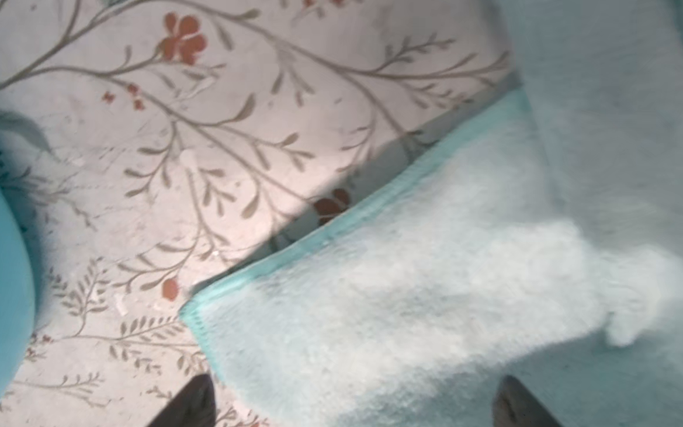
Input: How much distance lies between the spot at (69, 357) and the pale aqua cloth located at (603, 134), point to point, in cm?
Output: 23 cm
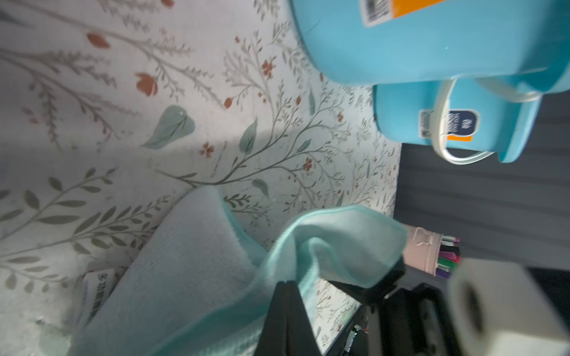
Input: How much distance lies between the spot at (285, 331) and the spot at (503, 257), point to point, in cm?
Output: 67 cm
